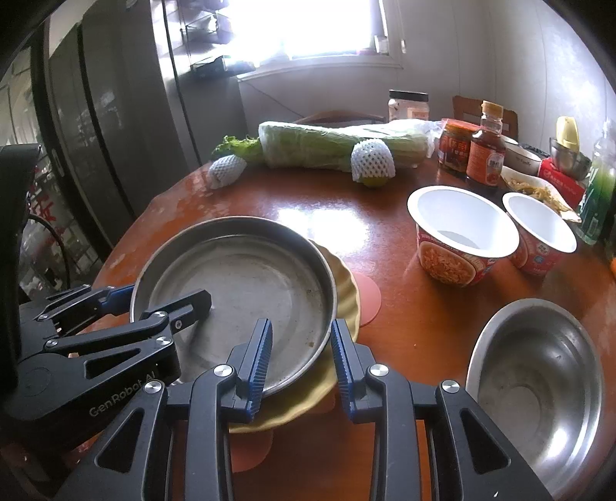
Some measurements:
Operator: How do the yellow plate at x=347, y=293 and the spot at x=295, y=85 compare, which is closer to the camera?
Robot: the yellow plate at x=347, y=293
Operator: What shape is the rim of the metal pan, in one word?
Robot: Round
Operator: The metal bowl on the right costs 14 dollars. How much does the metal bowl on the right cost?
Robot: The metal bowl on the right costs 14 dollars.
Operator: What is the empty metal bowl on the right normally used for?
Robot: It is normally used for holding or mixing food.
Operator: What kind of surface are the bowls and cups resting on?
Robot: A shiny reddish-brown table
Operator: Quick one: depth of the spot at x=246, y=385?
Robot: 7.4 cm
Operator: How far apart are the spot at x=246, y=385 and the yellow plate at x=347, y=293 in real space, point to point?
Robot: 9.2 cm
